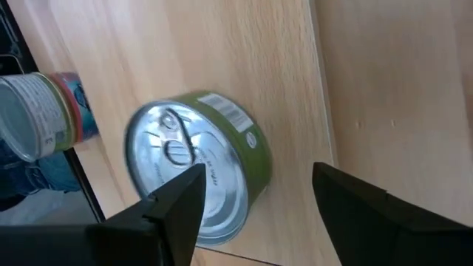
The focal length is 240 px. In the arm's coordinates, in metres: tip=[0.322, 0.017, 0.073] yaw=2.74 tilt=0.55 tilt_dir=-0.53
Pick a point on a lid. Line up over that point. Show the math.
Lid: pixel (18, 130)
Spot straight below the gripper: (284, 150)
Offset right in the image ≈ -0.259 m
Offset up in the image ≈ -0.018 m (as if seen from straight overhead; perspective puts the point's pixel above the landing spot)
Image right, in the arm's axes = (cos(yaw), sin(yaw)) = (cos(2.74), sin(2.74)) = (-0.920, 0.391)
Image up, in the arm's axes = (-sin(yaw), cos(yaw)) = (-0.391, -0.920)
Move = offset right · image right + offset up · image up = -0.259 · (-0.920, 0.391) + (-0.018) · (-0.391, -0.920) = (0.245, -0.085) m
New position = tip + move = (0.322, 0.017) + (0.245, -0.085) = (0.567, -0.068) m
Length of the move = √(0.245² + (-0.085)²) = 0.259 m
Lined up before the move (within 0.02 m)? 0.259 ≥ 0.02, so no
